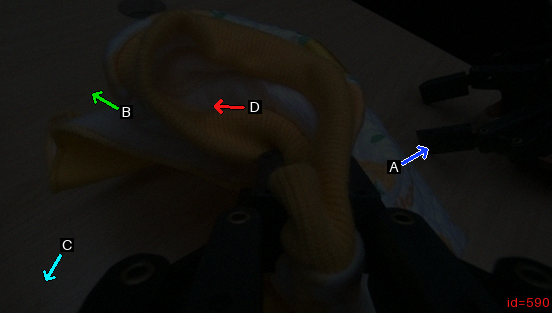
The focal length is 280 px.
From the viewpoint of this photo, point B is 228 millimetres away.
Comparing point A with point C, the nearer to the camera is point C.
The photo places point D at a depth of 97 millimetres.
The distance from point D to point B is 186 millimetres.
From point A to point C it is 275 millimetres.
